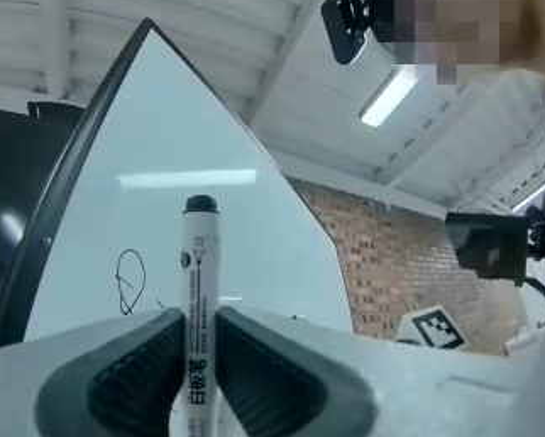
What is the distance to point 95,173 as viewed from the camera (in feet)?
0.560

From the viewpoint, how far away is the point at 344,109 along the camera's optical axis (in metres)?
2.109

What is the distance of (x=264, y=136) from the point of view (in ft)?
7.246

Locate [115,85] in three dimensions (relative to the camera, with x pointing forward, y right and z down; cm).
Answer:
(21.6, -16.3, -14.4)

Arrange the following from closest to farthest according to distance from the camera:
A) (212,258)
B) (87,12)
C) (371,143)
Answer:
1. (212,258)
2. (87,12)
3. (371,143)

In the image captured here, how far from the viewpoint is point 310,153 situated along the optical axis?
98.61 inches

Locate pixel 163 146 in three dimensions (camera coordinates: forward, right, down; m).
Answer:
(0.272, -0.126, -0.085)

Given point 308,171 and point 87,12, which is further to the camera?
point 308,171

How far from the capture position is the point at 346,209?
2293 millimetres

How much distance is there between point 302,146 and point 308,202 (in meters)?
0.637

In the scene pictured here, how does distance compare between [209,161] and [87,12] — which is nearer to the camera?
[209,161]

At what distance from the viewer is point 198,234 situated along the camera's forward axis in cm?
9.8

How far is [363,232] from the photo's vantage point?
2248 millimetres

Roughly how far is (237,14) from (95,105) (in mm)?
1602

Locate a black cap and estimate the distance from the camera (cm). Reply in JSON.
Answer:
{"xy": [200, 205], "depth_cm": 9.9}

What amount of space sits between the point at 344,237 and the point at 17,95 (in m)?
2.822

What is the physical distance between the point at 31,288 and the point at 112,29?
72.50 inches

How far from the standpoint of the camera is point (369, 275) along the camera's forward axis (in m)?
2.018
